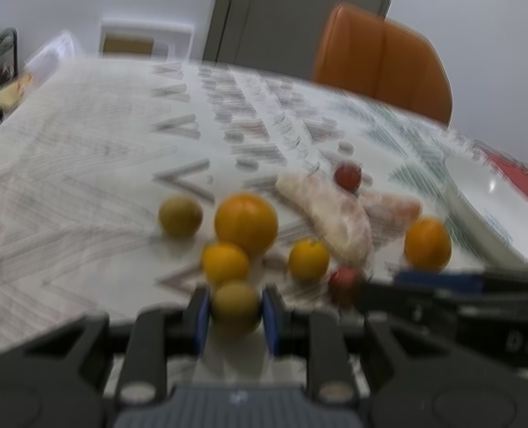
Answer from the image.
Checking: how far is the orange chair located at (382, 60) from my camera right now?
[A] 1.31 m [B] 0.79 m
B
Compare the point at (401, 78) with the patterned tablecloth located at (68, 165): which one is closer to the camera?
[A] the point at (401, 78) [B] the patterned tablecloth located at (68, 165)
B
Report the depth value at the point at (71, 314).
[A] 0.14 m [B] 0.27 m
A
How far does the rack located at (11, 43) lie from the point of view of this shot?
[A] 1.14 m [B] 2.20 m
A
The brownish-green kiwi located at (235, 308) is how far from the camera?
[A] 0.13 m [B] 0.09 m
A
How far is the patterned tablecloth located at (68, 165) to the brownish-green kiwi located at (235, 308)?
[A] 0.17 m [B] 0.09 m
A
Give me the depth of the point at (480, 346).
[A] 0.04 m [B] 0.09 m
B
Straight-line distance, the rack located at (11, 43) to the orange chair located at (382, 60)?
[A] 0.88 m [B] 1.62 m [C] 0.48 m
B
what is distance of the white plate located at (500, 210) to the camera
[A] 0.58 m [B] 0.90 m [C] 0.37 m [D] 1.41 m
C
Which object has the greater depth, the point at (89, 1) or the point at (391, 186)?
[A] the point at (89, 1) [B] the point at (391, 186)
A
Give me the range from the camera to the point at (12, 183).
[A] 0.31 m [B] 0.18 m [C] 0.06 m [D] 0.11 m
B
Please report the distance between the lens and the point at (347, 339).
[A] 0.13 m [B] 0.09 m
B
